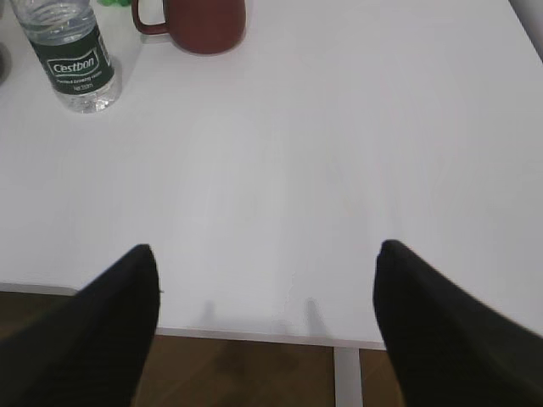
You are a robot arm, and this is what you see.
> Is point (305, 253) further back in the scene than point (125, 35)? Yes or no?
no
> How much extra distance from the camera does point (350, 99) have compared with point (333, 198)?
Point (350, 99) is 6.8 cm farther back.
> At what distance from the camera does point (73, 89) appear?
36.6 cm.
> I want to know how far point (125, 35) is from point (442, 174).
Close to 36.6 cm.
> Point (442, 174): more than 20 cm from the lens or not? Yes or no?
yes
> What is the distance between the camera and point (400, 101)?
Close to 40.8 cm.
